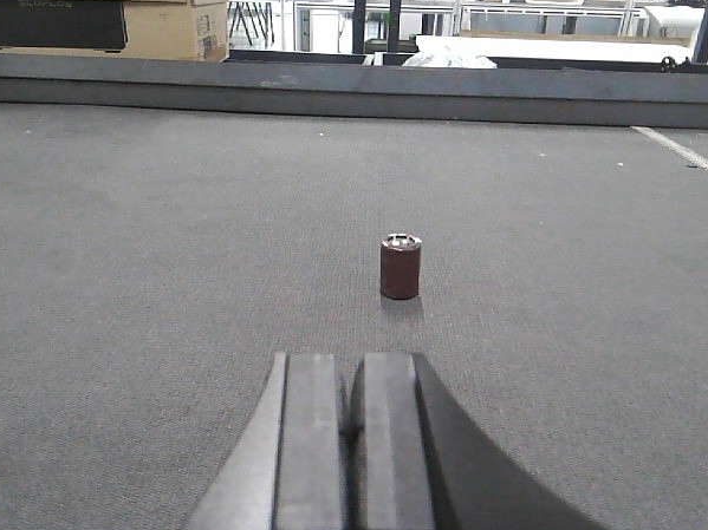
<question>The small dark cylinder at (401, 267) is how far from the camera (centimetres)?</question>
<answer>41.8</answer>
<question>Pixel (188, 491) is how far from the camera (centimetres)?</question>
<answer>27.7</answer>
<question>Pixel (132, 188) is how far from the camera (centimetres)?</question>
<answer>62.1</answer>
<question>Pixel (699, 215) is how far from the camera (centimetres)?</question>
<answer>58.7</answer>
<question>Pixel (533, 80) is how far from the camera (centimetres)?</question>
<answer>92.3</answer>
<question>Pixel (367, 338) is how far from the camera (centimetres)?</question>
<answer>38.8</answer>
